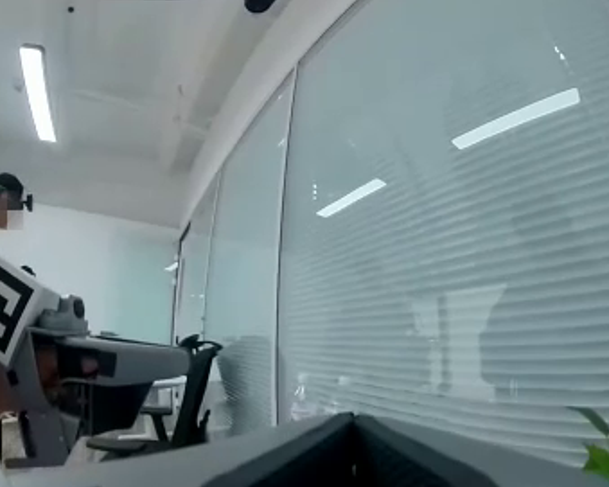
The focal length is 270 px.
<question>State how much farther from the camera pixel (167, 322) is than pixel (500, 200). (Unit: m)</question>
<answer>approximately 2.87 metres</answer>
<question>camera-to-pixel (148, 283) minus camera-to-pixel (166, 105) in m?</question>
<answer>approximately 0.44 metres</answer>
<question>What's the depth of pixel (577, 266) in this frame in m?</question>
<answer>approximately 0.26 metres</answer>
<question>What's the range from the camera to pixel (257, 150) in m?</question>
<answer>approximately 1.48 metres</answer>
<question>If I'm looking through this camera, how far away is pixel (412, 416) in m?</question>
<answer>approximately 0.43 metres</answer>
